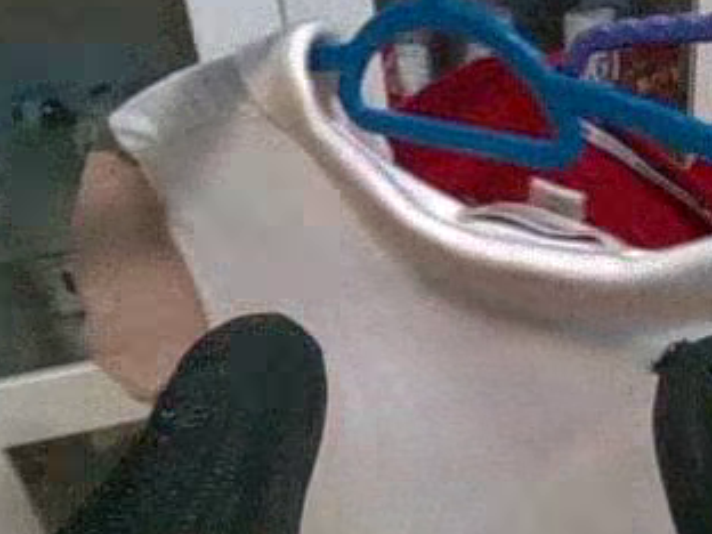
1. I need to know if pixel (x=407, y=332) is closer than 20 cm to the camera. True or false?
false
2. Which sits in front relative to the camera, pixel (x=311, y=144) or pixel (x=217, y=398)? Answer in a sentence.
Pretty sure it's pixel (x=217, y=398).
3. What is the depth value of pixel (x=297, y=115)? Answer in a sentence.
I'd say 25.3 cm.
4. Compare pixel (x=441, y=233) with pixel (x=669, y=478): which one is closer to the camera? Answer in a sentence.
It looks like pixel (x=669, y=478) is nearer.
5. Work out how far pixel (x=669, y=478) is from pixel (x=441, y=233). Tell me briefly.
About 13.0 cm, straight-line.
